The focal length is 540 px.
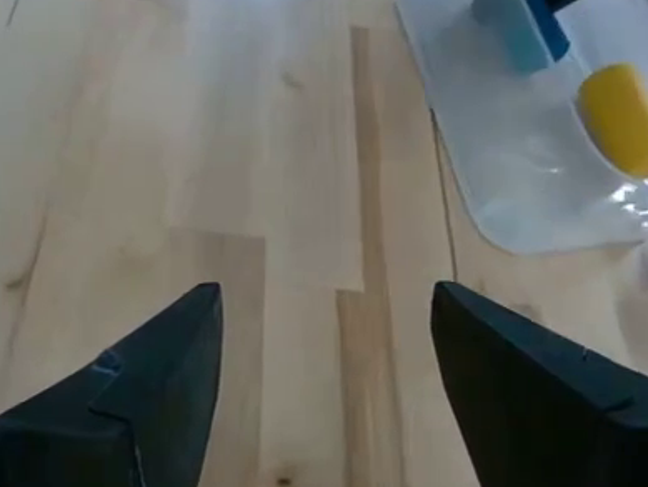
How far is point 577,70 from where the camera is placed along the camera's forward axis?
13.56 inches

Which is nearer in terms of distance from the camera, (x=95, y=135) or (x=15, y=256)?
(x=15, y=256)

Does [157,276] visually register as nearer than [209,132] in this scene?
Yes

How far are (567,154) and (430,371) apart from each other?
0.523 ft

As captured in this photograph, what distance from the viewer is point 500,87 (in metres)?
0.32

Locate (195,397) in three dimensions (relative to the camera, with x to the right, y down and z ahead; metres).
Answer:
(-0.019, 0.023, 0.082)

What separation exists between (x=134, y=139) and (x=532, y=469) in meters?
0.20

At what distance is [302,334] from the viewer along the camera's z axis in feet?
0.73

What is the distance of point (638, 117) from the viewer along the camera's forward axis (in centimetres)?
29.2

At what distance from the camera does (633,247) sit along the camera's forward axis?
0.30m

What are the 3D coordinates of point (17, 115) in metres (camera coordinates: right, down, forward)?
(-0.129, -0.054, 0.217)

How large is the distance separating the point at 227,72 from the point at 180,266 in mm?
103

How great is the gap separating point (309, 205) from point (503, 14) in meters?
0.17

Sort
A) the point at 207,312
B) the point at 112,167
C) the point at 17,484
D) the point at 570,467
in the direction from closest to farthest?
the point at 17,484 < the point at 570,467 < the point at 207,312 < the point at 112,167

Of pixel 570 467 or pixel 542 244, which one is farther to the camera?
pixel 542 244

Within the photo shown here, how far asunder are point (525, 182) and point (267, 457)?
0.19m

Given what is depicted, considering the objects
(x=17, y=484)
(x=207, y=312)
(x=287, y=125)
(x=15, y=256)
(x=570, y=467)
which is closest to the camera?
(x=17, y=484)

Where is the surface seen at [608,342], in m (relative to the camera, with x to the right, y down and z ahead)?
(0.137, 0.047, 0.271)

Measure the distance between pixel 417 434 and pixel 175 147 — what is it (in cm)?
15.8

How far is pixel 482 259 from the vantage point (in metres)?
0.27

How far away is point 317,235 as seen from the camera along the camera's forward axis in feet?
0.79

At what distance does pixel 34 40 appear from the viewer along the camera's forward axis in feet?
0.76

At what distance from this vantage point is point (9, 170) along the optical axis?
208 millimetres
